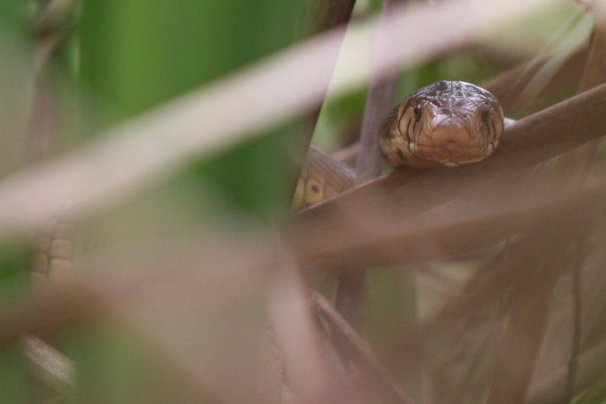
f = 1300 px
Do you know how wide the thin stem @ (576,316) is, in m? Tell me briefly.
0.002 m
